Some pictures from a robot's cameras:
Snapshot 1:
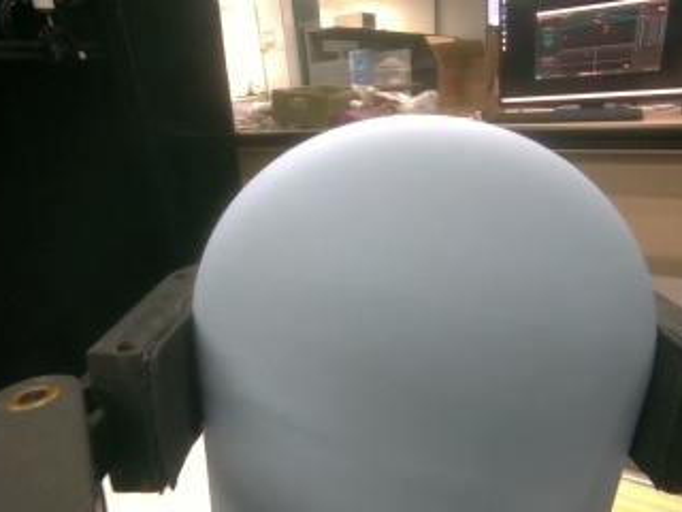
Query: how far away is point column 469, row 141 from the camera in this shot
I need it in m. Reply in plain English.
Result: That's 0.071 m.
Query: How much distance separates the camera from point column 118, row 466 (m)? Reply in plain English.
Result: Point column 118, row 466 sits about 0.072 m away.
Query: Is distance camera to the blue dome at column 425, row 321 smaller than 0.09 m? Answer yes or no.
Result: Yes.
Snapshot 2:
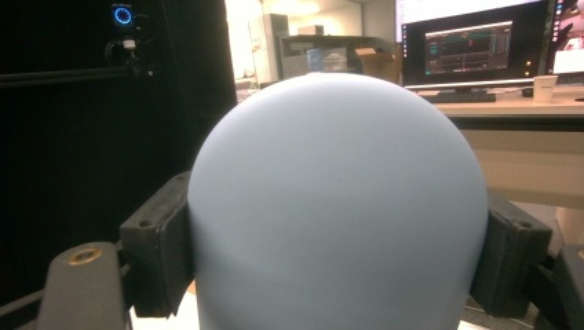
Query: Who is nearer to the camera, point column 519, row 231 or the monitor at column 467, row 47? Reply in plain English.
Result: Point column 519, row 231, it seems.
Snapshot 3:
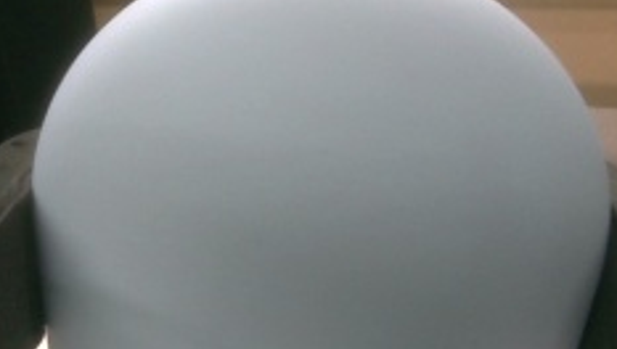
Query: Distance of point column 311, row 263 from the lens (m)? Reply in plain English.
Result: 0.067 m.
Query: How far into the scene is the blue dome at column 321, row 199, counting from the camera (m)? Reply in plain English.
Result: I'd estimate 0.066 m.
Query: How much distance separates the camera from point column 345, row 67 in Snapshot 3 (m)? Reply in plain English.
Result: Approximately 0.068 m.
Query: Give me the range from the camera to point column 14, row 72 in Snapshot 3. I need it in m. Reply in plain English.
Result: Looks like 1.251 m.
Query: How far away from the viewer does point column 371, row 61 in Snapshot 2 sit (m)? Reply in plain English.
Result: Depth: 1.625 m.
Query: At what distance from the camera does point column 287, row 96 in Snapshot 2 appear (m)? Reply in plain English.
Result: About 0.073 m from the camera.
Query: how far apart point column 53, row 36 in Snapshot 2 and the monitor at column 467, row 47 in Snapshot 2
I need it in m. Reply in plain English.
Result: Estimated: 1.791 m.
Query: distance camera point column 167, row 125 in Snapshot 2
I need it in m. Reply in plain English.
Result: 1.370 m from the camera.
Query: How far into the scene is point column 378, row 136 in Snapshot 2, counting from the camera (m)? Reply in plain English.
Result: Somewhere near 0.068 m.
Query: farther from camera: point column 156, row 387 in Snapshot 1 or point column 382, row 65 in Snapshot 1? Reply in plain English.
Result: Point column 382, row 65 in Snapshot 1 is farther.
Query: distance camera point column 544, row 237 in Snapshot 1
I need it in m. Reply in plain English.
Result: Close to 0.067 m.
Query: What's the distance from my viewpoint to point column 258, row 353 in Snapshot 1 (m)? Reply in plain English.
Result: Roughly 0.072 m.
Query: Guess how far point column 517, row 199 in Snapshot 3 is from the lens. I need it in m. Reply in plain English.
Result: Point column 517, row 199 in Snapshot 3 sits about 0.071 m away.
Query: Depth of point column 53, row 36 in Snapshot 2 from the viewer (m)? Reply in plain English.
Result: 1.038 m, roughly.
